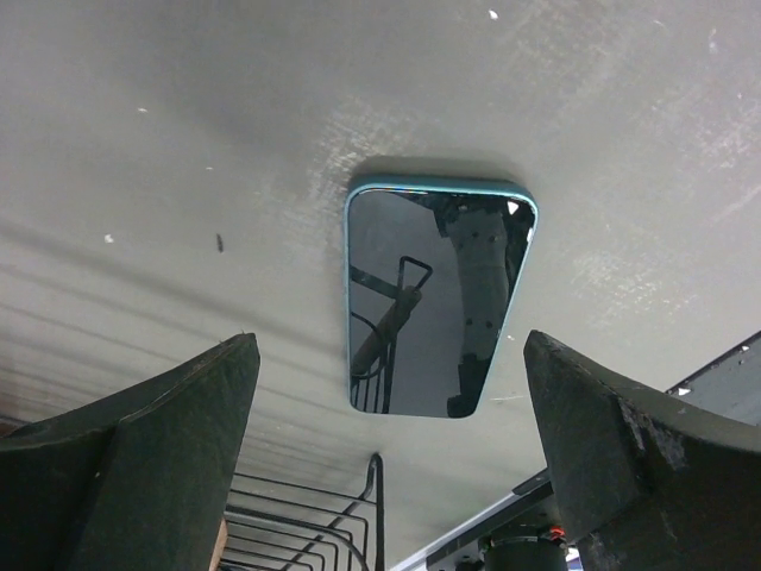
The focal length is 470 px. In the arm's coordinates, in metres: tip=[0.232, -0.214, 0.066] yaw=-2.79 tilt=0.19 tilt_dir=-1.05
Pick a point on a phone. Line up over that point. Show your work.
Phone: at (436, 246)
Where the gripper would land: (394, 257)
Offset right in the image ≈ 0.017 m
Offset up in the image ≈ 0.005 m
Image right, in the arm's axes = (cos(yaw), sin(yaw)) = (cos(-2.79), sin(-2.79)) = (-0.939, -0.344)
Image up, in the arm's axes = (-sin(yaw), cos(yaw)) = (0.344, -0.939)
Move = offset right × image right + offset up × image up = 0.017 × (-0.939, -0.344) + 0.005 × (0.344, -0.939) = (-0.014, -0.011) m
Goal = tip + move = (0.232, -0.214) + (-0.014, -0.011) = (0.218, -0.225) m
Length of the move = √((-0.014)² + (-0.011)²) = 0.018 m
Lined up to begin with (within 0.02 m)? 0.018 < 0.02, so yes
